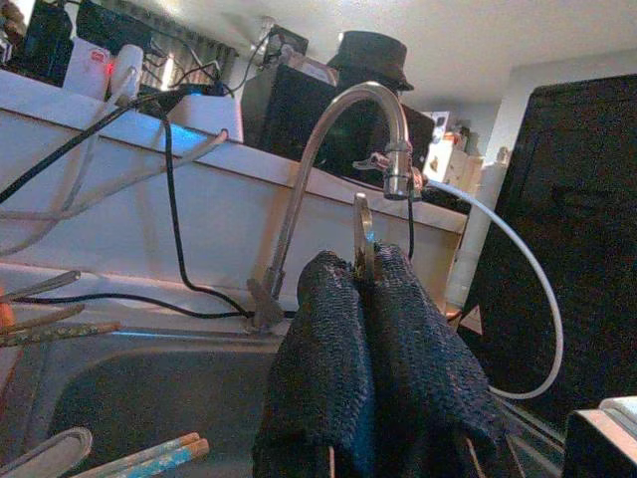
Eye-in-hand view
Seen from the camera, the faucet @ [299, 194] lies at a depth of 0.508 metres.
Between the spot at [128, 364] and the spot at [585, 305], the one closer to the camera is the spot at [128, 364].
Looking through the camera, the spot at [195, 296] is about 0.513 metres away.
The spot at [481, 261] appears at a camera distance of 0.622 metres.
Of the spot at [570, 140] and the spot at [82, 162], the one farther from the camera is the spot at [570, 140].
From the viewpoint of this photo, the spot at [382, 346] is 0.065 metres away.
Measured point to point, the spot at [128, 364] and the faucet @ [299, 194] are 0.269 metres apart.
